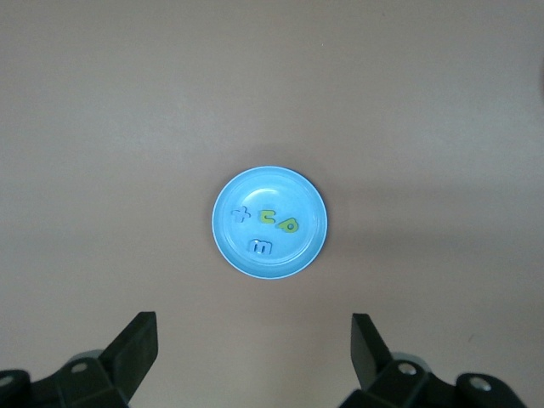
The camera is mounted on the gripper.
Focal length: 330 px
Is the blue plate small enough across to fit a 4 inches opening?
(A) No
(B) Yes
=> (A)
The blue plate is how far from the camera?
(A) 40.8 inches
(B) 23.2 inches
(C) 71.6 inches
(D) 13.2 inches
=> (B)
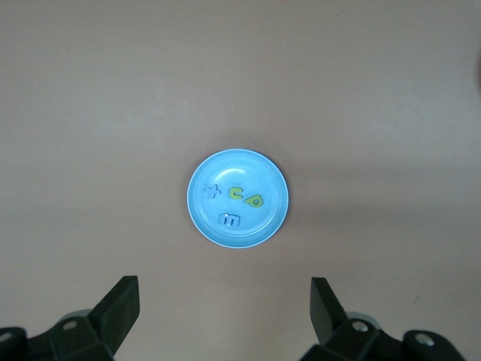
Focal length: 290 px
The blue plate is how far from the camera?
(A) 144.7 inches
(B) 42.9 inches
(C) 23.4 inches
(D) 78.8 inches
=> (C)
